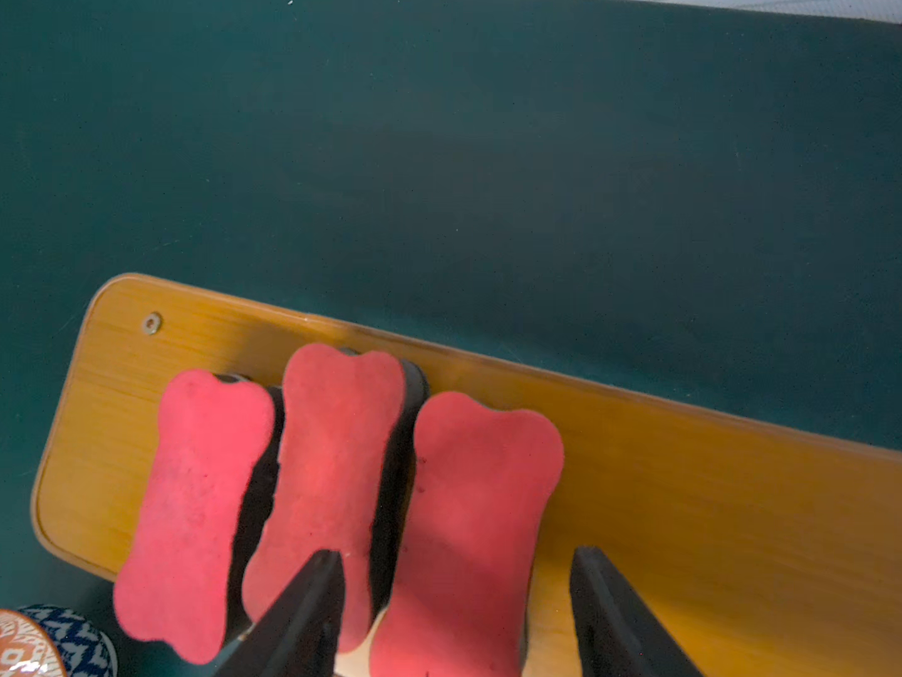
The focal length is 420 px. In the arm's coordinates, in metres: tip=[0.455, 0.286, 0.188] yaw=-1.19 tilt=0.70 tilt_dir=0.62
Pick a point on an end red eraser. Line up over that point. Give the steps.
End red eraser: pixel (472, 513)
Going straight down, the gripper lands at: (466, 577)
Offset right in the picture ≈ 0.002 m
Offset up in the picture ≈ 0.013 m
Picture right, in the arm's axes = (cos(yaw), sin(yaw)) = (cos(-1.19), sin(-1.19)) = (0.372, -0.928)
Picture up, in the arm's axes = (-sin(yaw), cos(yaw)) = (0.928, 0.372)
Move = offset right × picture right + offset up × picture up = 0.002 × (0.372, -0.928) + 0.013 × (0.928, 0.372) = (0.013, 0.003) m
Target = tip + move = (0.455, 0.286) + (0.013, 0.003) = (0.468, 0.289) m
Length of the move = √(0.013² + 0.003²) = 0.013 m
Lined up to begin with (within 0.02 m)? 0.013 < 0.02, so yes
